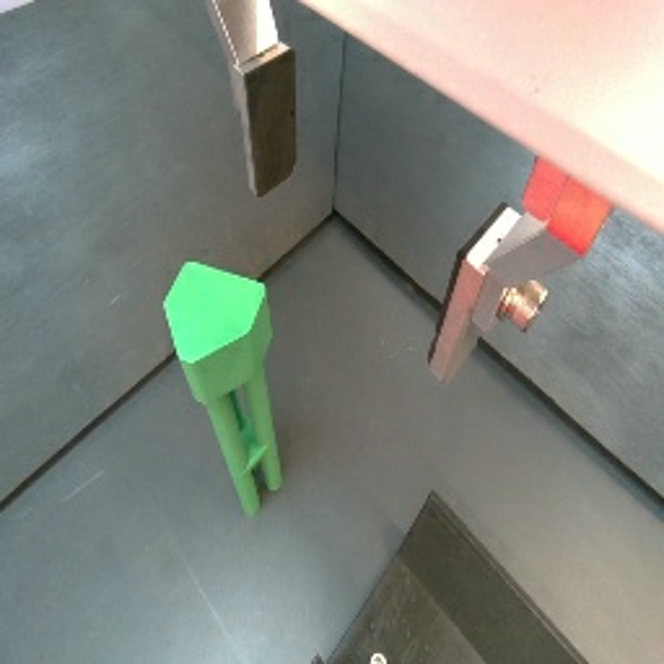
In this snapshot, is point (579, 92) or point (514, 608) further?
point (514, 608)

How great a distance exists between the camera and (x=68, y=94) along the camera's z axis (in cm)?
29.0

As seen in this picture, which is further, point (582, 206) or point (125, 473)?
point (125, 473)

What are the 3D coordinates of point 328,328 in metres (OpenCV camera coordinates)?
(0.003, -0.004, 0.354)

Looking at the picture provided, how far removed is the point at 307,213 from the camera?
394 mm

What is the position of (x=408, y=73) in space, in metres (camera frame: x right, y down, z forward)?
(0.075, -0.175, 0.361)

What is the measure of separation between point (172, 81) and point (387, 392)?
0.836ft

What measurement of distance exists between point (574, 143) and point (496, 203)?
0.29 meters

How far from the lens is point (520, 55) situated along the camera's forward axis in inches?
2.67

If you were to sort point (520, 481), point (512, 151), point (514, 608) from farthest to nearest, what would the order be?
point (512, 151)
point (520, 481)
point (514, 608)

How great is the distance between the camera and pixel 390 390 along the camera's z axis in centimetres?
32.6

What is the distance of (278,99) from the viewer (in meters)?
0.13

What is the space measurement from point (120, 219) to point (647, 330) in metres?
0.38

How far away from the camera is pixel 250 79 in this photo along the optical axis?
0.387 feet

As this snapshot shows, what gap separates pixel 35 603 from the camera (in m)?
0.26

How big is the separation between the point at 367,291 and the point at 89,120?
0.795 ft

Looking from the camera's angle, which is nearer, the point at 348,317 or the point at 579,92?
the point at 579,92

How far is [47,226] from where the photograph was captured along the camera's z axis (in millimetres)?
286

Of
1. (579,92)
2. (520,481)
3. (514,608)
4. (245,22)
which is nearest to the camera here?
(579,92)

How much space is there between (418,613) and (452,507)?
0.200ft

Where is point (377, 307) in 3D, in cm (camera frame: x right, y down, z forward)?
(4.7, -1.9, 36.4)

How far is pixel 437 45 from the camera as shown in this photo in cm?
7.3

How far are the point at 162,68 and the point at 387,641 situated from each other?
34.9cm
